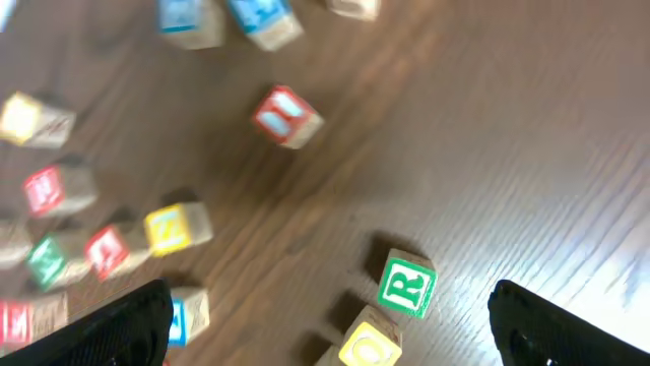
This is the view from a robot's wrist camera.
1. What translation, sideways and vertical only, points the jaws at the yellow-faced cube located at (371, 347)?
Right: 2.8 cm, down: 10.8 cm.
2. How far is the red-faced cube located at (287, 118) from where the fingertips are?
14.5 cm.
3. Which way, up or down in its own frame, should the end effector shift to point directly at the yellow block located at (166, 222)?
Down.
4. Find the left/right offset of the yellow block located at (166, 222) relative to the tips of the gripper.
Left: 11.4 cm.
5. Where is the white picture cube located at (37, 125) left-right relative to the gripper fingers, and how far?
Left: 23.2 cm.
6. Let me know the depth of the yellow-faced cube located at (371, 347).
20.3 cm.
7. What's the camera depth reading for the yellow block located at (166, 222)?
23.2 cm.
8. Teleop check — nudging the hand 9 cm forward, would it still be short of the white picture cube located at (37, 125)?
Yes.
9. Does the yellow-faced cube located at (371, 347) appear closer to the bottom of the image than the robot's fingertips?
Yes.
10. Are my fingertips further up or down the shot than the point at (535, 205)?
Down.
